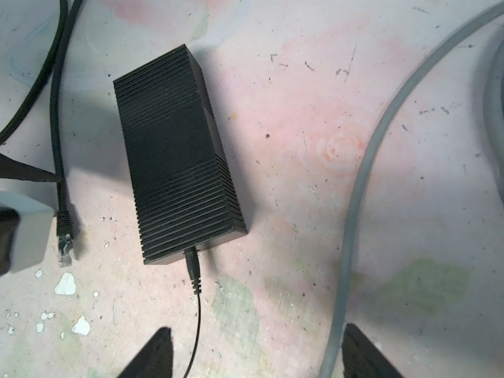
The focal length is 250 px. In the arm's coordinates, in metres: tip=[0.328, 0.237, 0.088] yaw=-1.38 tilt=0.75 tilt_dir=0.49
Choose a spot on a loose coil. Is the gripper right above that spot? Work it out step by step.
Loose coil: pixel (503, 117)
Spot straight below the gripper: (280, 306)
Error right in the picture ~ 0.134 m
Error up in the picture ~ 0.101 m
Picture right, in the arm's axes = (cos(yaw), sin(yaw)) = (cos(-1.38), sin(-1.38)) = (0.190, -0.982)
Picture up, in the arm's axes = (-sin(yaw), cos(yaw)) = (0.982, 0.190)
Move = error right * picture right + error up * picture up = 0.134 * (0.190, -0.982) + 0.101 * (0.982, 0.190) = (0.125, -0.112) m
Target = tip + move = (0.328, 0.237) + (0.125, -0.112) = (0.453, 0.125) m
Length of the move = sqrt(0.125**2 + (-0.112)**2) = 0.168 m
Lined up (within 0.02 m)? 0.168 >= 0.02, so no
